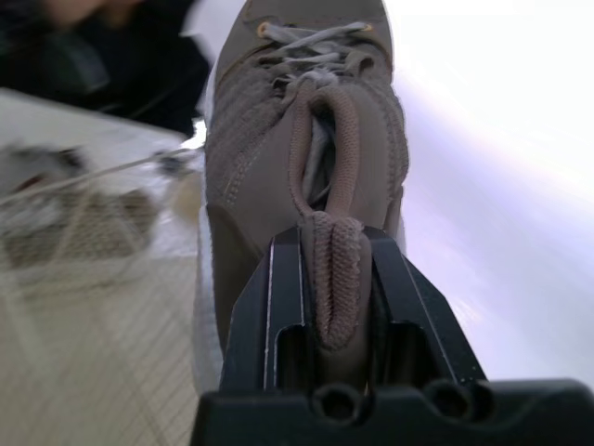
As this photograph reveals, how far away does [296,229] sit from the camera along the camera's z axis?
8.6cm

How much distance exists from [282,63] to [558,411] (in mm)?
136

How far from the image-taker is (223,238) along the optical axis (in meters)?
0.111

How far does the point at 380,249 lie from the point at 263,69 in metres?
0.100

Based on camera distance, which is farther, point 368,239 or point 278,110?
point 278,110

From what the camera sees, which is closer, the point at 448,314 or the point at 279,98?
the point at 448,314

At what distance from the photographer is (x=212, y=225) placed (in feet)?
0.382

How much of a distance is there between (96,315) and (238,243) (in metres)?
0.393

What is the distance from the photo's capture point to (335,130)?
10.5cm

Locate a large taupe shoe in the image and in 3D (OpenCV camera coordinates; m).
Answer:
(306, 138), at (0.003, -0.024, 0.107)

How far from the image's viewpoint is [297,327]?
0.060 metres

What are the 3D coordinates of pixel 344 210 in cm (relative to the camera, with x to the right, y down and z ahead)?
(1.2, -0.3, 9.1)

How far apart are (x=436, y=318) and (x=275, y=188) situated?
0.056 m

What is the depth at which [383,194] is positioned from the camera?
10.5 centimetres

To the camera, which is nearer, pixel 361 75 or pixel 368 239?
pixel 368 239

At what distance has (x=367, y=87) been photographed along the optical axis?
12.4cm

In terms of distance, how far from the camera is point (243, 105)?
13.6cm

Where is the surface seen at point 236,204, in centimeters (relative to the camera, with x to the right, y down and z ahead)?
(-1.8, -0.5, 10.9)
